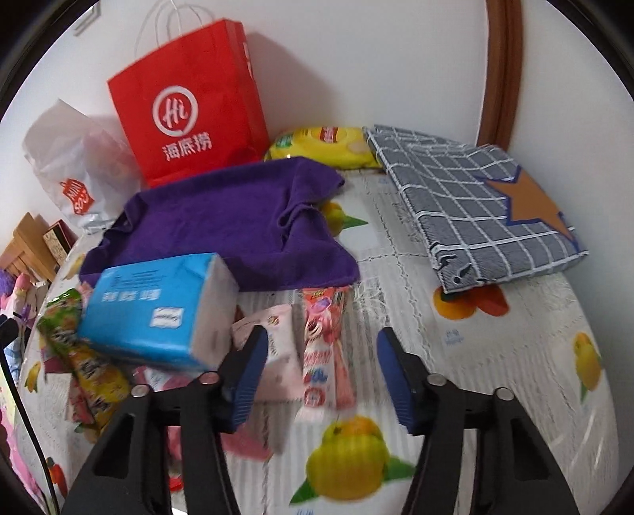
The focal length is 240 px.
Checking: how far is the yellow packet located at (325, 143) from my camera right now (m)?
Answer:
0.351
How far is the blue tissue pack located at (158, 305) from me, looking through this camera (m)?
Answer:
0.147
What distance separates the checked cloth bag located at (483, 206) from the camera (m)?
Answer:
0.250
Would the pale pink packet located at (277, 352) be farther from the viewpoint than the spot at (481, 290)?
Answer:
no
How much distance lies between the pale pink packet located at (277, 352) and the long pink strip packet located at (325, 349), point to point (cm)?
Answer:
3.8
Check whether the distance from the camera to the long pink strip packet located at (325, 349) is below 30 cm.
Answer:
yes
